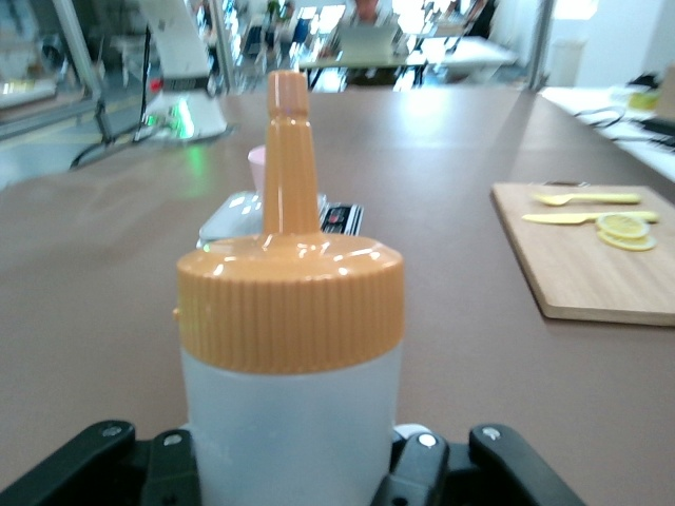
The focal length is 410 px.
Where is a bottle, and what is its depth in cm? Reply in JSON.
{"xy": [289, 311], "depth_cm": 6.7}
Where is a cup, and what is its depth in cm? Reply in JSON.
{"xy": [256, 155], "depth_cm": 49.5}
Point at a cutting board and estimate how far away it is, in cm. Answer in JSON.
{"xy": [582, 278], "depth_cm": 43.2}
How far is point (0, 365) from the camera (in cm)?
37.3
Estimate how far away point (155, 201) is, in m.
0.69
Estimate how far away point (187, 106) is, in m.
0.98
